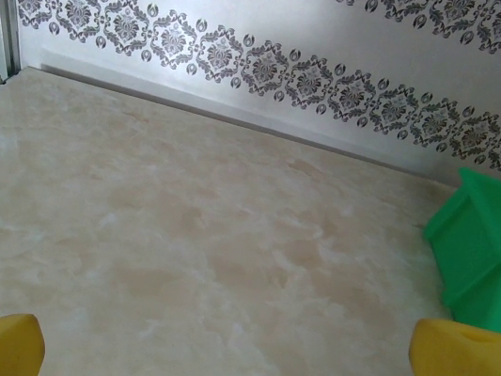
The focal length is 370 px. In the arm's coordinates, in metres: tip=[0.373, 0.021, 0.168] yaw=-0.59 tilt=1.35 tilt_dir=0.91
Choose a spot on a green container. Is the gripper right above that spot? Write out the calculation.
Green container: pixel (483, 254)
Where the gripper would land: below the image
Error right in the image ≈ 0.257 m
Error up in the image ≈ 0.166 m
Image right, in the arm's axes = (cos(yaw), sin(yaw)) = (cos(-0.59), sin(-0.59)) = (0.831, -0.556)
Image up, in the arm's axes = (-sin(yaw), cos(yaw)) = (0.556, 0.831)
Move = error right · image right + error up · image up = 0.257 · (0.831, -0.556) + 0.166 · (0.556, 0.831) = (0.306, -0.005) m
Goal = tip + move = (0.373, 0.021) + (0.306, -0.005) = (0.679, 0.016) m
Length of the move = √(0.306² + (-0.005)²) = 0.306 m
Lined up (within 0.02 m)? 0.306 ≥ 0.02, so no
